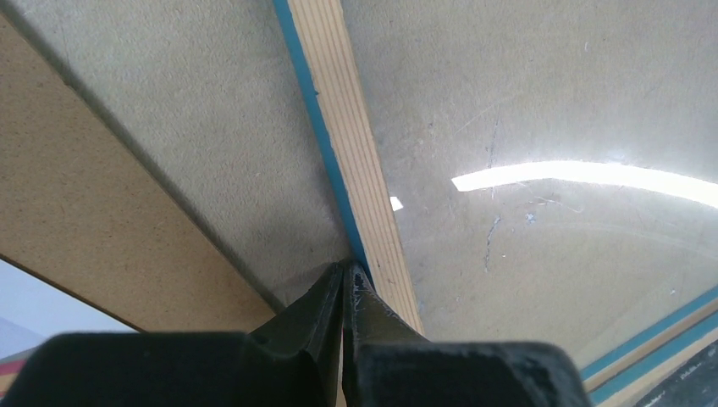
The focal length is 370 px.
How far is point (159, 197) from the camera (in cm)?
11.4
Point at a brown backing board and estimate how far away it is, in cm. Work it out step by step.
Location: (96, 229)
Endpoints: (25, 267), (138, 163)
Size in the image = sqrt((138 - 25)^2 + (267 - 163)^2) = 154 px
Actual size: about 4.5 cm
Distance = focal length * actual size / size in the image = 370 * 4.5 / 154 = 10.8 cm
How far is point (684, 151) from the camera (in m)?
0.209
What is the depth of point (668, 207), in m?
0.222
